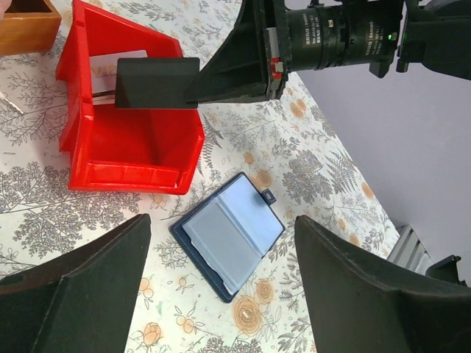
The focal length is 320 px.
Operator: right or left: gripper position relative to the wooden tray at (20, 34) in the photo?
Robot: Right.
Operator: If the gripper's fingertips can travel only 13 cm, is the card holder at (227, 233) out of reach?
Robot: Yes.
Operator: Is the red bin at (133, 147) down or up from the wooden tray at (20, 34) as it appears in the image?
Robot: Down.
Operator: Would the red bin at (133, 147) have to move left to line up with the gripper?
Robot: No.
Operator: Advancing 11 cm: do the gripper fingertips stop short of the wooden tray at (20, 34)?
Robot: Yes.
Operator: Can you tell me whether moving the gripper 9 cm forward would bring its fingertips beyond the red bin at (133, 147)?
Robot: No.
